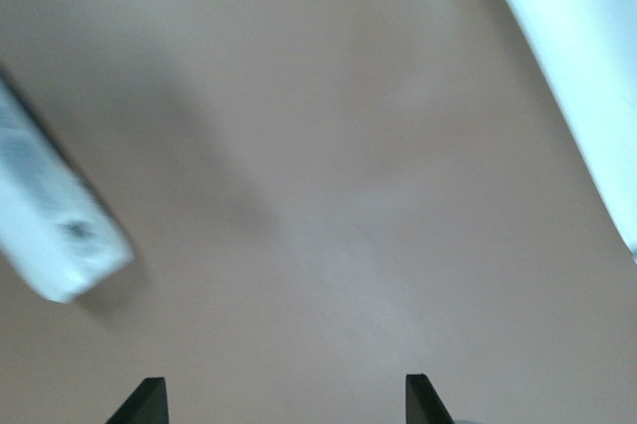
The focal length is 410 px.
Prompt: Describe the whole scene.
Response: A plain brownish-grey surface fills most of the view. A blurry, pale, blocky object comes in from the left edge, and a bright, pale bluish-white shape fills the upper right corner. Two dark gripper tips show at the bottom edge.

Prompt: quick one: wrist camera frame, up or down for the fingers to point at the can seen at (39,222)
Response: up

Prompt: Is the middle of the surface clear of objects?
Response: Yes, the middle of the surface is clear.

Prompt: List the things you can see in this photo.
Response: Two pale objects, two dark gripper tips, a brownish-grey surface

